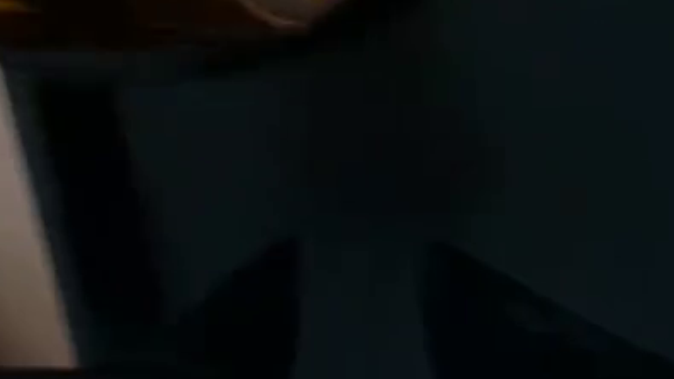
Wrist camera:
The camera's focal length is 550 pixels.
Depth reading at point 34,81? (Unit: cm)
About 14.7 cm from the camera.

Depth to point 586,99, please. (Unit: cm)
Around 14.3 cm.

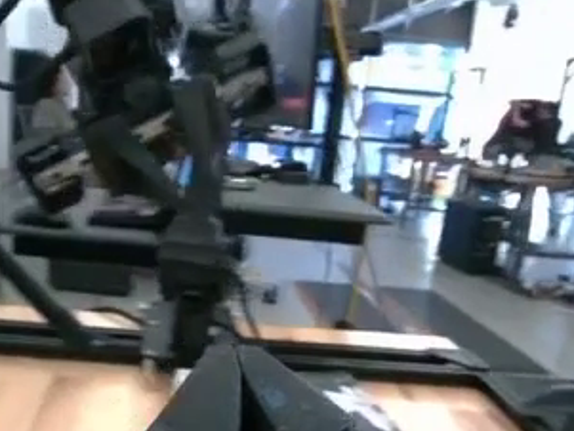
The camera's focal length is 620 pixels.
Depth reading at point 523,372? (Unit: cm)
About 326.3 cm from the camera.

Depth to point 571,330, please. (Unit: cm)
Around 408.0 cm.

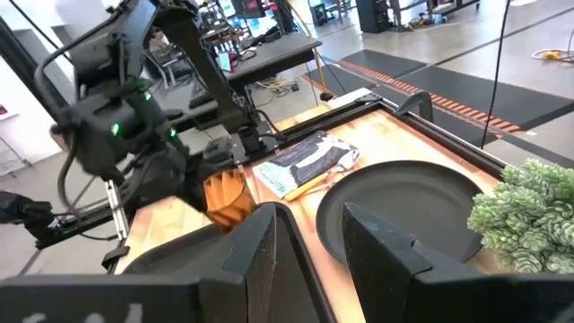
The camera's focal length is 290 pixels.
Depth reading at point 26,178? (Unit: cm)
About 422.6 cm from the camera.

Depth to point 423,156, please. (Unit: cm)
Around 58.4 cm.

